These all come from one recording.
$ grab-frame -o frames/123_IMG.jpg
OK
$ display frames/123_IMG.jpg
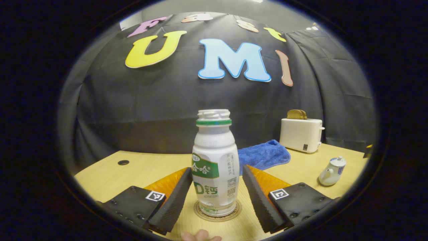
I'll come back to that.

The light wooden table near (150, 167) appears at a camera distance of 283 mm.
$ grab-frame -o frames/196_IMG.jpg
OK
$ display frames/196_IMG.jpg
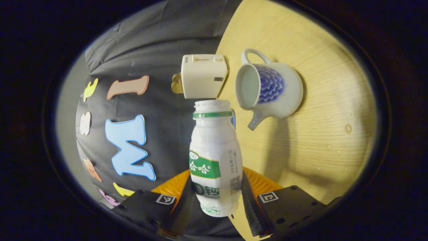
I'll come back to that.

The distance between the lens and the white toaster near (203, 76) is 361 mm.
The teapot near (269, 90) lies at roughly 112 mm from the camera.
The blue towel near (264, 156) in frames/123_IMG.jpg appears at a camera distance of 335 mm.
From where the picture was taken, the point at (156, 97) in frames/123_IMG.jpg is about 387 mm away.
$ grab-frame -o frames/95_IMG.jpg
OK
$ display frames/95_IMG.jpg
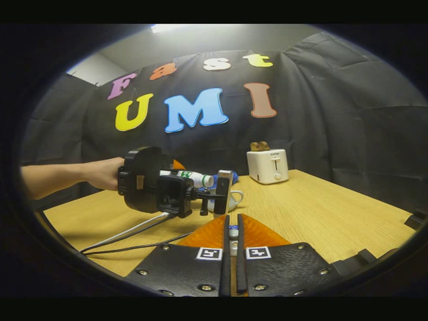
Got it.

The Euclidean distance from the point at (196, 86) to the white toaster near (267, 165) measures 640 mm.
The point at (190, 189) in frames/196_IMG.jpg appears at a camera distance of 87 mm.
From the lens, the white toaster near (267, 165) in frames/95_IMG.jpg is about 515 mm away.
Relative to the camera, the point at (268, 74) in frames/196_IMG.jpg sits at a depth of 107 mm.
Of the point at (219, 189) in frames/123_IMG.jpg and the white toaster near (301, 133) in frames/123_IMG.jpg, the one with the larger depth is the white toaster near (301, 133) in frames/123_IMG.jpg.
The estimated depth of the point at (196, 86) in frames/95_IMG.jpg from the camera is 752 mm.
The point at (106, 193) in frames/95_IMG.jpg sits 712 mm from the camera.
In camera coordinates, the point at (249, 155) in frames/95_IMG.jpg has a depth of 673 mm.
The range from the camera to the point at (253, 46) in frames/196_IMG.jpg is 215 mm.
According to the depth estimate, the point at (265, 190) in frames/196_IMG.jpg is 69 mm from the camera.
